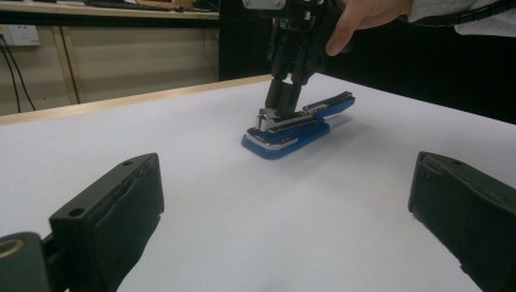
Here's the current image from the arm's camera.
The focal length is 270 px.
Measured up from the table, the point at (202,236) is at 0.0cm.
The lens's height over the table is 15.7cm.
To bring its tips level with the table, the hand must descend 9.7cm.
